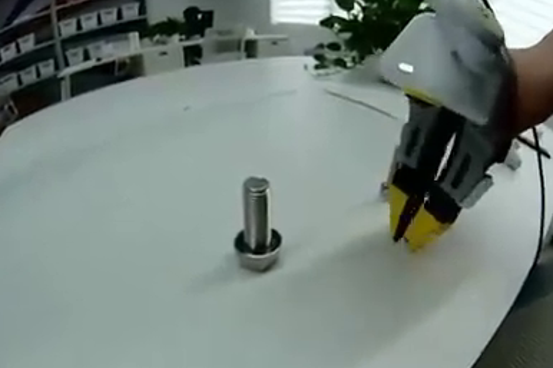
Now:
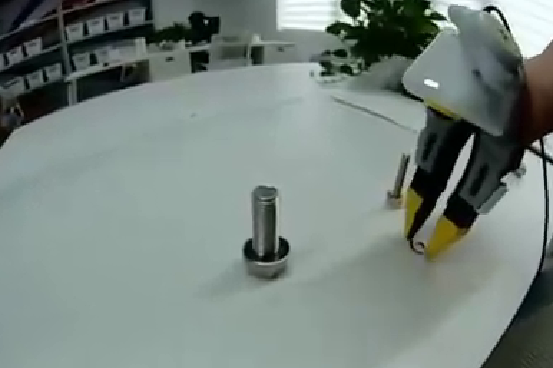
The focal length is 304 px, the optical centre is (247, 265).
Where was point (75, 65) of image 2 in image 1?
[68, 60]
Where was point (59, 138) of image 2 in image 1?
[52, 133]
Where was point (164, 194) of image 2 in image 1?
[155, 187]
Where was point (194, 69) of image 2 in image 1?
[187, 63]
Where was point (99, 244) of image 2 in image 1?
[91, 238]
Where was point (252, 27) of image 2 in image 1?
[246, 21]
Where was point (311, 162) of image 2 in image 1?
[304, 154]
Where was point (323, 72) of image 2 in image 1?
[316, 65]
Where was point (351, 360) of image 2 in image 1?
[345, 352]
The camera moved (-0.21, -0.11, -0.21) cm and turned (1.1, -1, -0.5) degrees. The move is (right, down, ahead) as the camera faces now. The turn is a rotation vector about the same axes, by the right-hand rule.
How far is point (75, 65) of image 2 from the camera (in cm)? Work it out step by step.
Same point in image 1: (68, 60)
Lens distortion: too large to triangulate
Estimated depth: about 344.3 cm
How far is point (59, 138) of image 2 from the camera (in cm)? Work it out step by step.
Same point in image 1: (52, 133)
Lens distortion: too large to triangulate
Estimated depth: about 55.0 cm
